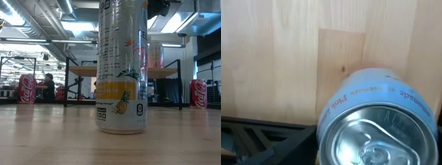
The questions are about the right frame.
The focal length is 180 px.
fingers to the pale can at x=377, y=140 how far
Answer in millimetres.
That's about 26 millimetres.
